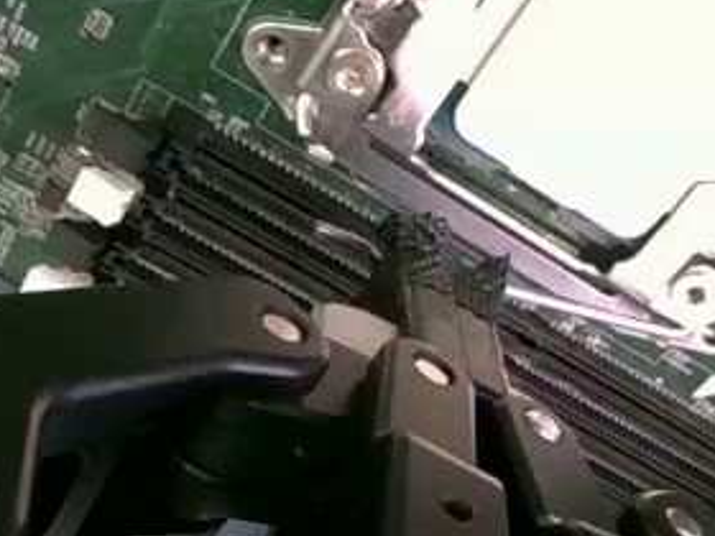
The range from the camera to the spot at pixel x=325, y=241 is 17.8 centimeters.
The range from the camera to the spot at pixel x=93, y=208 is 15.9 centimeters.
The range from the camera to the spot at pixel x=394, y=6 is 15.5 centimeters.
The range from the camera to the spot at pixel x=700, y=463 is 19.7 centimeters.
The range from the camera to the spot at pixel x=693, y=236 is 17.0 centimeters.
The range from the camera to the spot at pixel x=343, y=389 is 11.7 centimeters.
